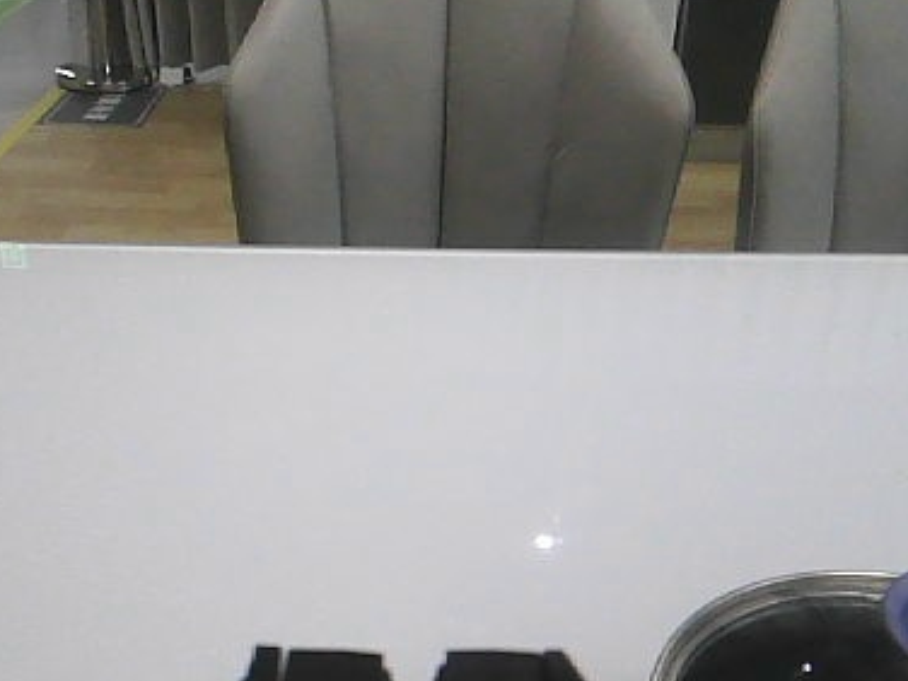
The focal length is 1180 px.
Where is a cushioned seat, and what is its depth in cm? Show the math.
Pixel: (443, 85)
Opposite edges: (228, 88), (687, 88)
Size in the image = 687 - 228 = 459 px
Real size: about 45.6 cm
Distance from the camera = focal length * real size / size in the image = 1180 * 45.6 / 459 = 117.2 cm
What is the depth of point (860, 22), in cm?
121.2
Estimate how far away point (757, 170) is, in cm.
118.2
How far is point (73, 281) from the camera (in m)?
0.831
